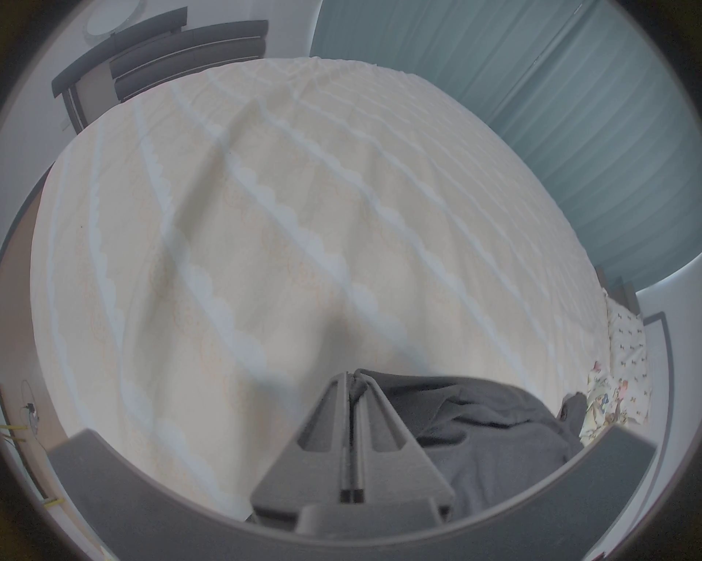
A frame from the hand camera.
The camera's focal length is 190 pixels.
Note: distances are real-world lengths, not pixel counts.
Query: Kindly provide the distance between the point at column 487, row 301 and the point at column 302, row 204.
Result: 0.198 metres
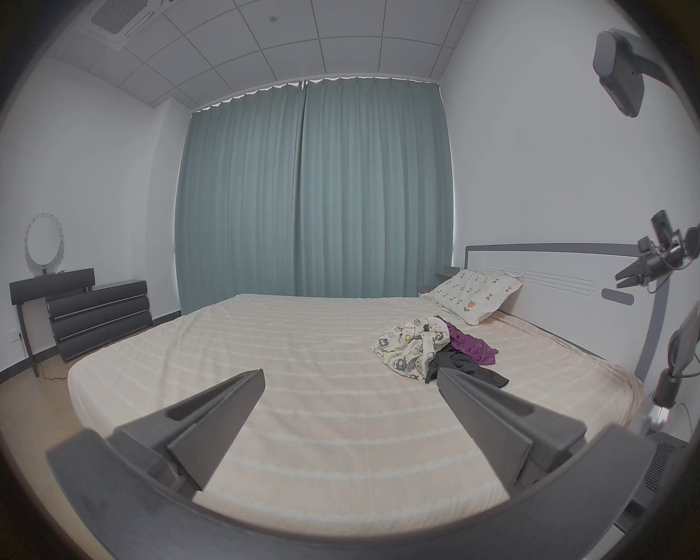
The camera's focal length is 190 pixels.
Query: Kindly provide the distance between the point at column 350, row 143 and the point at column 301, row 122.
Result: 0.628 metres
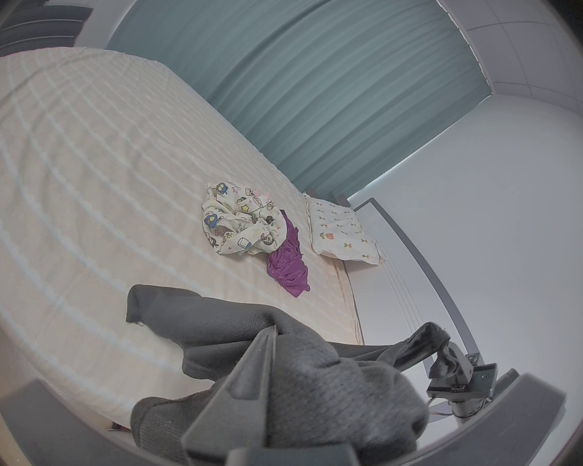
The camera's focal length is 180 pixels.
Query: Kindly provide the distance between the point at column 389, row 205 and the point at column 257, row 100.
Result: 1.414 metres
